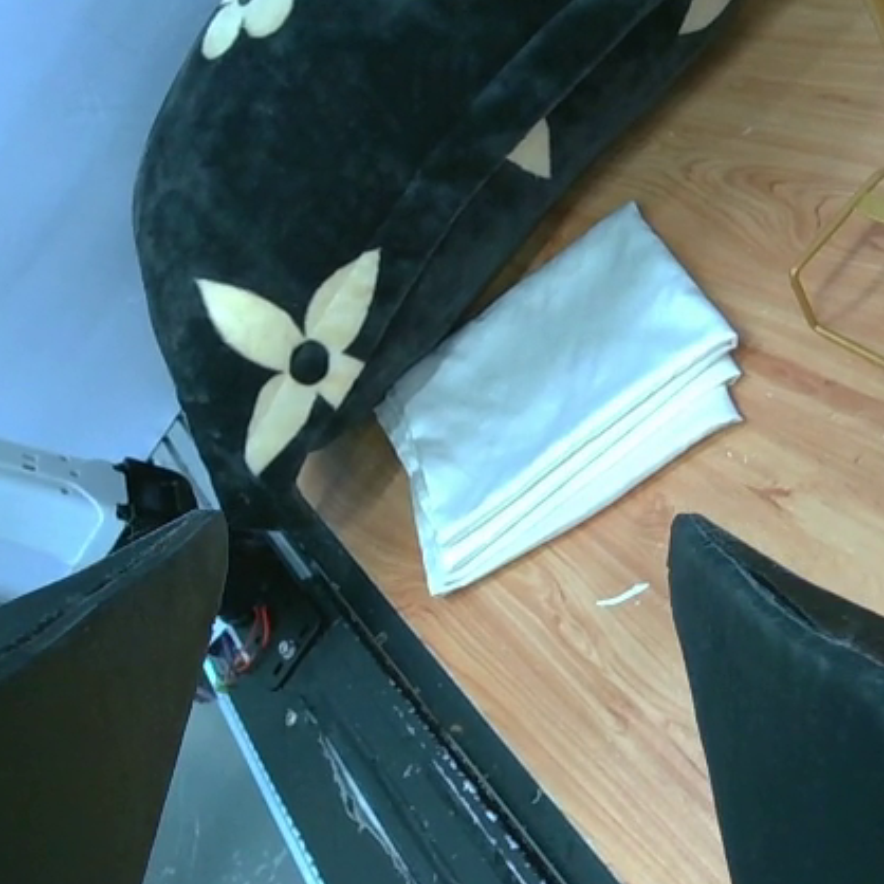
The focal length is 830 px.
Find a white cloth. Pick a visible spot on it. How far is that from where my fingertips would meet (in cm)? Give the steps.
Where the fingertips would meet: pixel (444, 532), depth: about 14.9 cm
White cloth: pixel (597, 371), depth: about 52.8 cm
Forward = object depth - fingertip depth = 52.8 - 14.9 = 37.9 cm
Right of the fingertips: about 8.2 cm
Down from the fingertips: about -5.3 cm
Straight-line distance = sqrt(forward^2 + right^2 + down^2) = sqrt(37.9^2 + 8.2^2 + (-5.3)^2) = 39.1 cm
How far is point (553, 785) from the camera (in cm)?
44.3
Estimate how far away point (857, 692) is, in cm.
7.6
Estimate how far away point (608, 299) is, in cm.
55.4
